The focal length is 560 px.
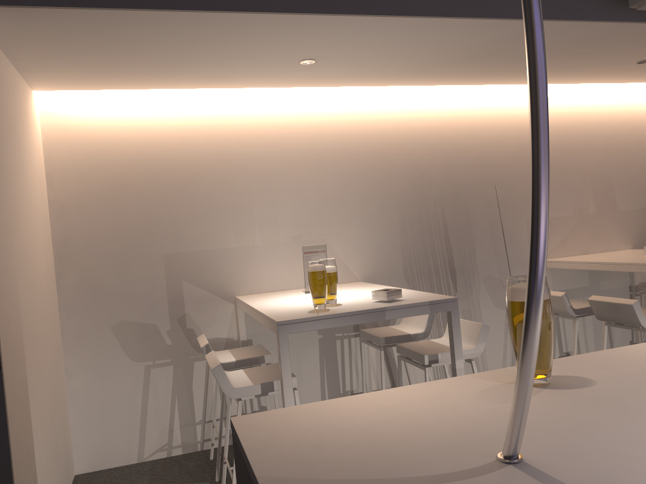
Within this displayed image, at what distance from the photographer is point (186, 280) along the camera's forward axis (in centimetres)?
407

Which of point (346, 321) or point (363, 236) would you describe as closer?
point (346, 321)

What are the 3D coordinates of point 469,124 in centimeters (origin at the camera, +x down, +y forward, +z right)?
(-100, 475, 125)

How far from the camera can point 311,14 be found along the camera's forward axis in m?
2.82

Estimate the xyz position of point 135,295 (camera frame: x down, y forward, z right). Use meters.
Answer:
(0.38, 3.97, -1.33)

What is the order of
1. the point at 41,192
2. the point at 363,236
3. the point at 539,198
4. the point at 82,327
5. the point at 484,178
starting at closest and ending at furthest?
the point at 539,198 → the point at 41,192 → the point at 82,327 → the point at 363,236 → the point at 484,178

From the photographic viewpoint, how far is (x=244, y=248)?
4.19 m

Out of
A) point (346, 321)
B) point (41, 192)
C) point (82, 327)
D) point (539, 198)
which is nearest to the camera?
point (539, 198)

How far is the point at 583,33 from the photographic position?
350 cm

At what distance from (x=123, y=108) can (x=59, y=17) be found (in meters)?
1.40

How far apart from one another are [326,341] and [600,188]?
293 centimetres

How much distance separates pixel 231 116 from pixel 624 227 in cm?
372

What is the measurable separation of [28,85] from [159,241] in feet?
4.26

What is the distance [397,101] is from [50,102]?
259cm

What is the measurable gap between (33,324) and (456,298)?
2.30m

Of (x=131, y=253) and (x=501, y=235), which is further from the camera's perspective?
(x=501, y=235)

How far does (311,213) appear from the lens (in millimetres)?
4345

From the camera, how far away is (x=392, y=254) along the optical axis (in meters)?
4.53

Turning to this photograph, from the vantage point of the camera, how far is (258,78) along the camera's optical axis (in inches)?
151

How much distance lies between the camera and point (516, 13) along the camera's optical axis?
124 inches

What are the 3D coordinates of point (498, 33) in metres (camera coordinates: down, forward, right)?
(-1.25, 3.37, 1.06)

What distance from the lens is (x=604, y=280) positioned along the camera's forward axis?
5.13 meters

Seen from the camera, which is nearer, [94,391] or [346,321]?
[346,321]
